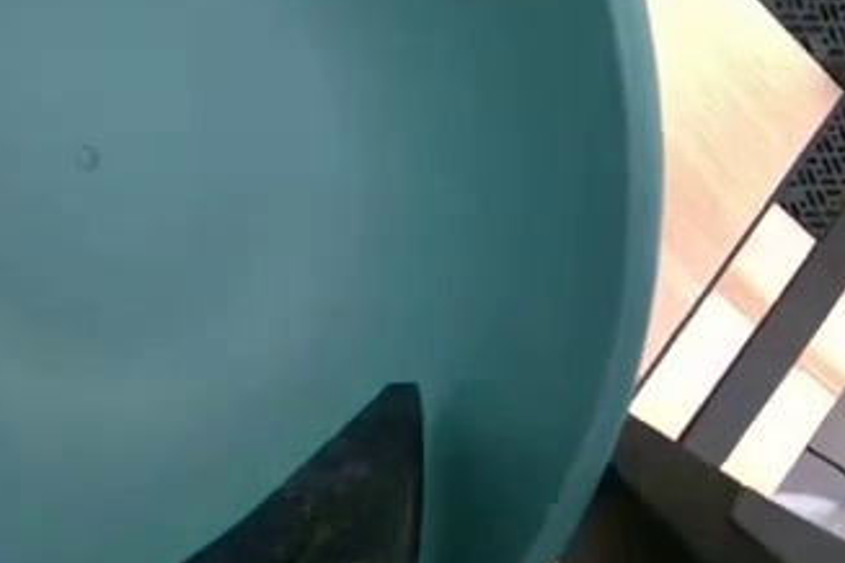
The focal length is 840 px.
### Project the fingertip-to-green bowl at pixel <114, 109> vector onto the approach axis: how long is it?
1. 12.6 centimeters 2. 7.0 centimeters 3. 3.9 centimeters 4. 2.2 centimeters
3

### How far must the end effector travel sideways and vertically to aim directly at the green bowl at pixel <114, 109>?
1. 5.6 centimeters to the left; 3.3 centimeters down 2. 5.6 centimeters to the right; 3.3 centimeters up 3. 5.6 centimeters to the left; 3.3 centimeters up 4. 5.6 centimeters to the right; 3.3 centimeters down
3

